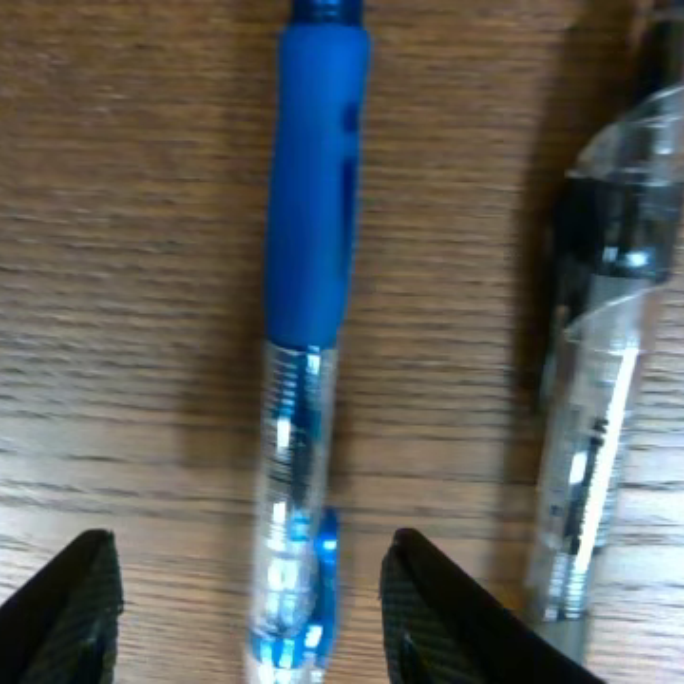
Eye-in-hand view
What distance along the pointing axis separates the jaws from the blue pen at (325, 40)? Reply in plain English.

The axial distance from the jaws to the blue pen at (325, 40) is 1.0 centimeters.

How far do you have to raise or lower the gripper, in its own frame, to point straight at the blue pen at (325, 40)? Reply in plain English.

The TCP, moving up or down in the end effector's frame to center on the blue pen at (325, 40), needs to go 7.2 centimeters up.

